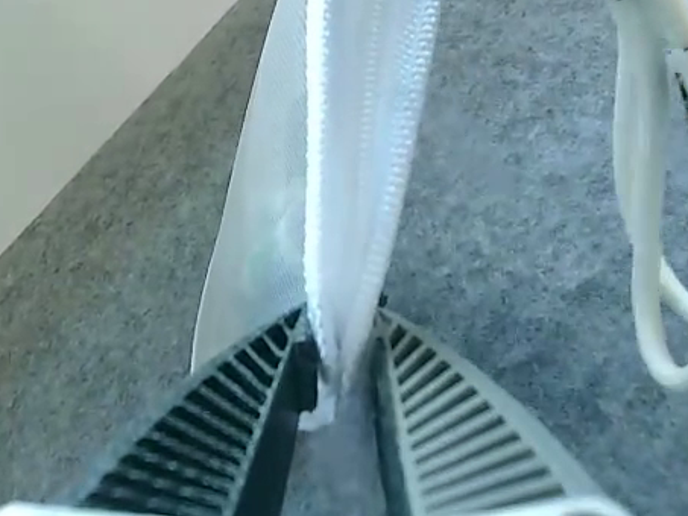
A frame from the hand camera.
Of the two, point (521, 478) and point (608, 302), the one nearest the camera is point (521, 478).
